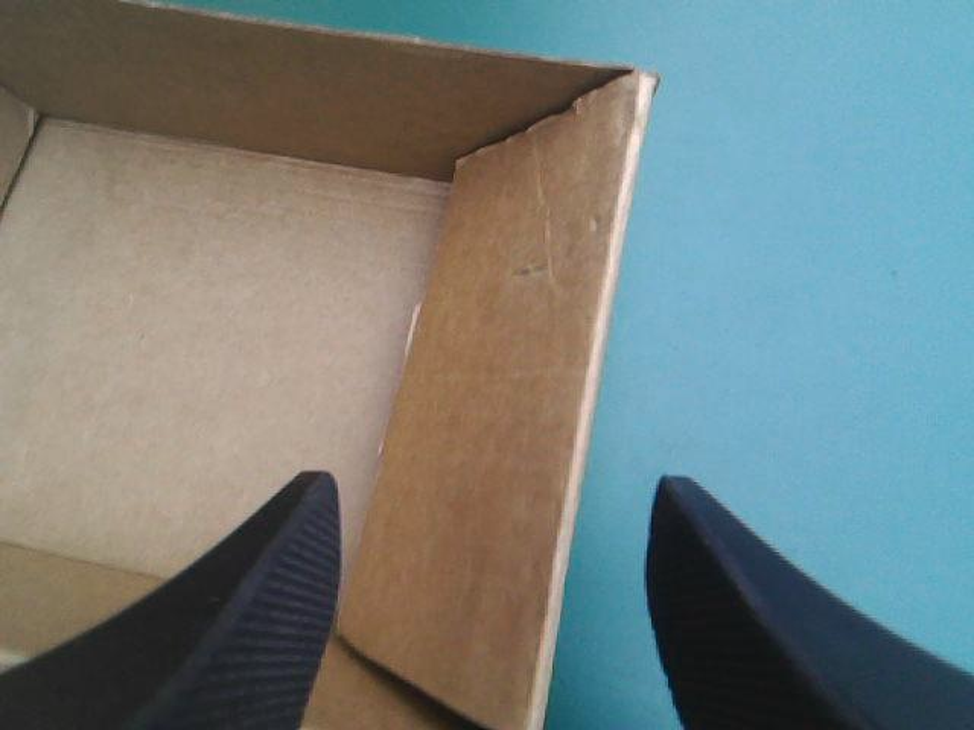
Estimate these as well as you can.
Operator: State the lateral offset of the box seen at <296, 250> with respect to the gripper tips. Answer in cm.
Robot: Left by 8.4 cm.
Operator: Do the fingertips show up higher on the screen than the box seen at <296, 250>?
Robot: No.
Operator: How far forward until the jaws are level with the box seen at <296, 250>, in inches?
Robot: 8.4 in.
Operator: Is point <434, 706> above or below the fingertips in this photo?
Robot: Below.
